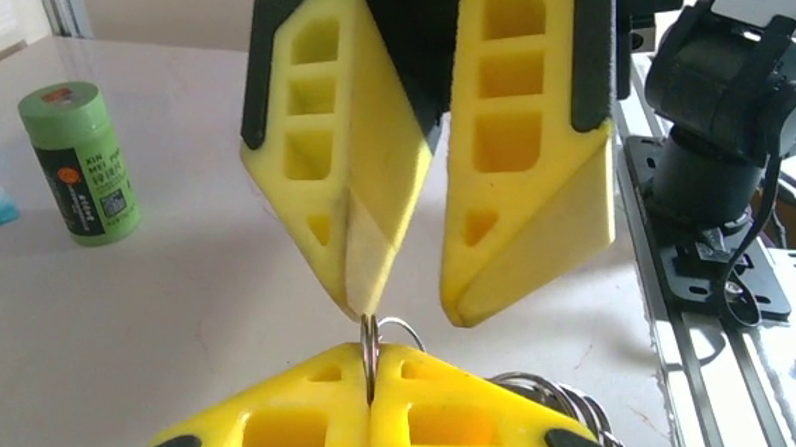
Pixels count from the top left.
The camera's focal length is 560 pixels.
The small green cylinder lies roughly 32.3 cm from the fingertips.
